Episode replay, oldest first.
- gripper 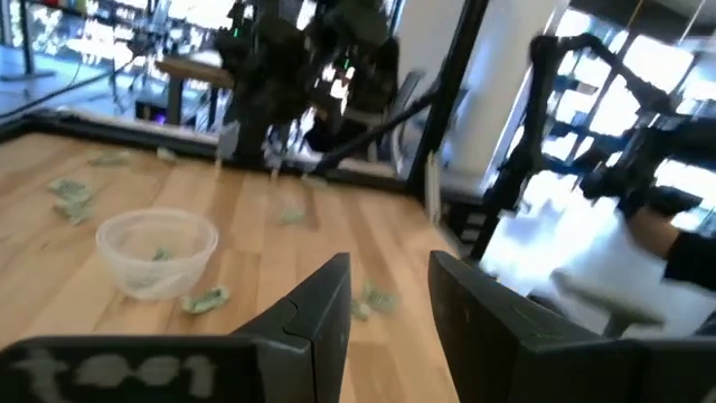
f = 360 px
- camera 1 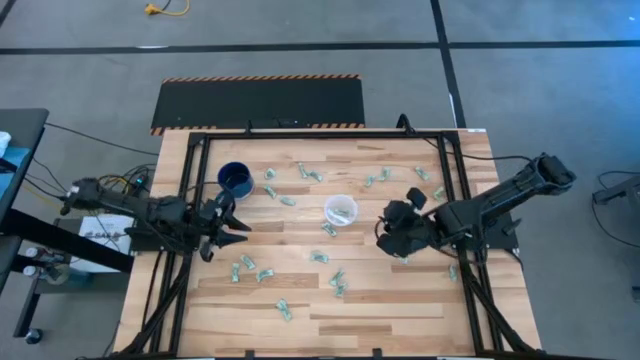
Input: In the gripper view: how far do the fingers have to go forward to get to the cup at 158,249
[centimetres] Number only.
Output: 25.9
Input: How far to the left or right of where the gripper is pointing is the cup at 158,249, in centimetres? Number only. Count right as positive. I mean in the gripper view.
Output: -23.4
